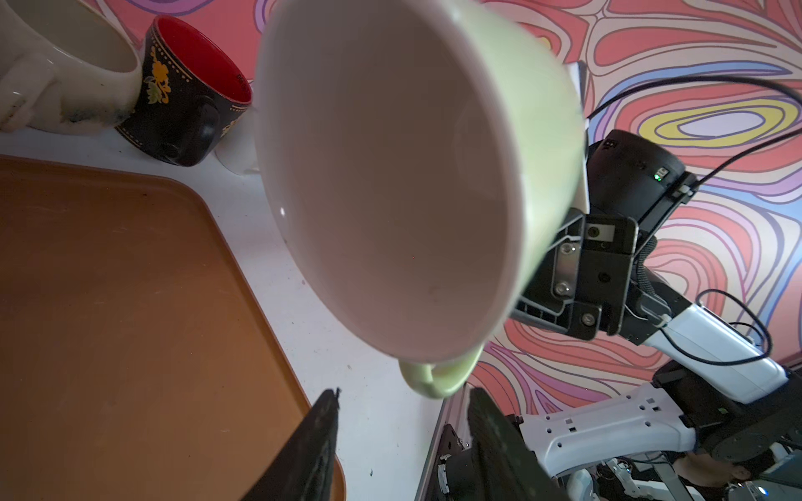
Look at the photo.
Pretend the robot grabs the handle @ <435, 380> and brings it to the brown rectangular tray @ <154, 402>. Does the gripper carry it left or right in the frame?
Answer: left
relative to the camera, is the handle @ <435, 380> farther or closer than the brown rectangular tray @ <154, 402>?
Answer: closer
